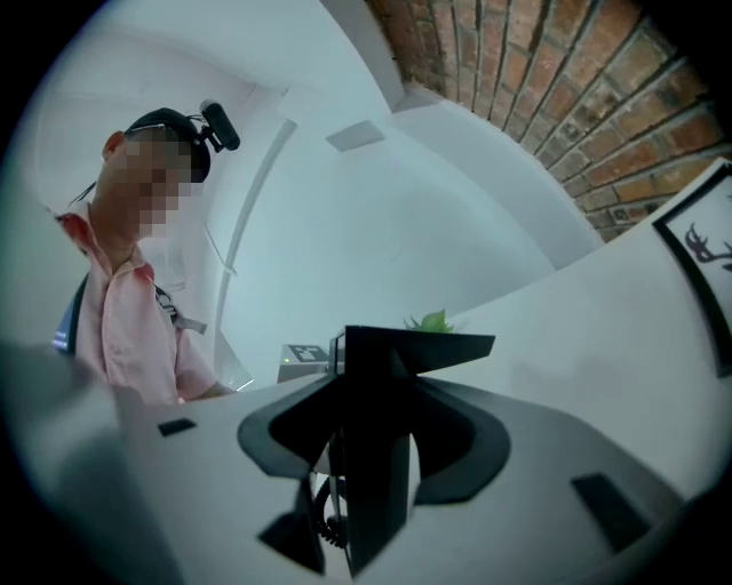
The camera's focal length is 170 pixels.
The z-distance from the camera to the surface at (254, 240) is 107.9 cm.
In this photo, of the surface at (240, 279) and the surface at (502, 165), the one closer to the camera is the surface at (502, 165).
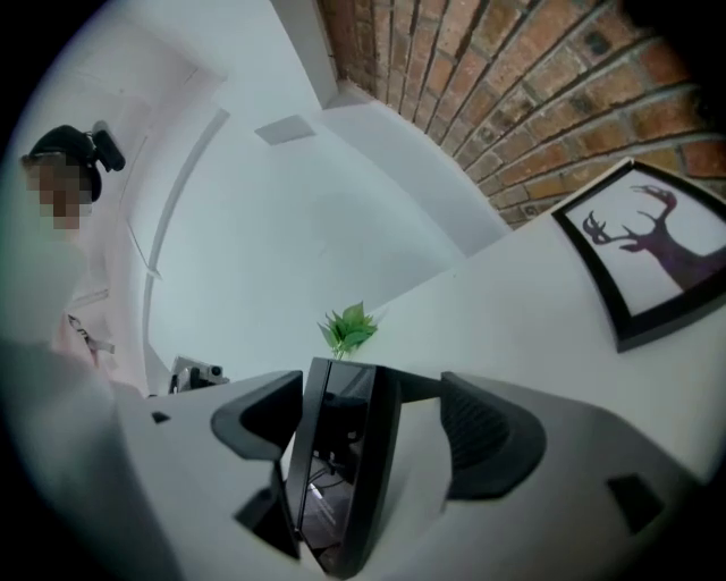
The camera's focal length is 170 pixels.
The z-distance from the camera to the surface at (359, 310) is 44.4 cm.
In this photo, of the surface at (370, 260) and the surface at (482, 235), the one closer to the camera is the surface at (482, 235).
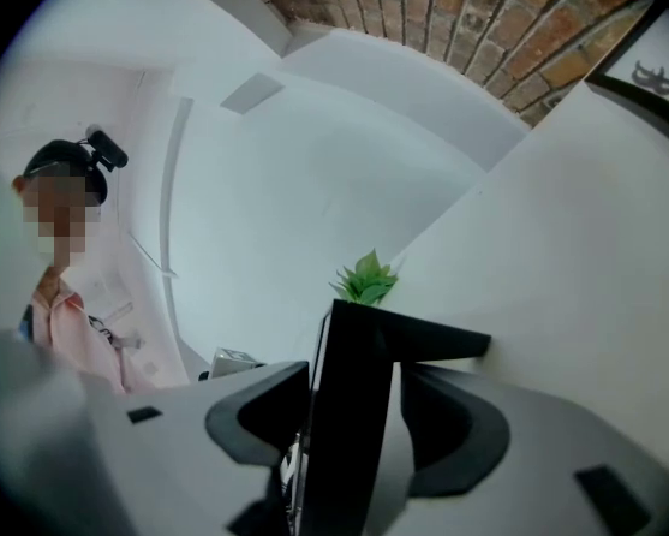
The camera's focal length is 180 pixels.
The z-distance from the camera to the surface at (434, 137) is 40.6 cm.
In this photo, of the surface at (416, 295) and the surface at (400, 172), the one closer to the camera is the surface at (416, 295).
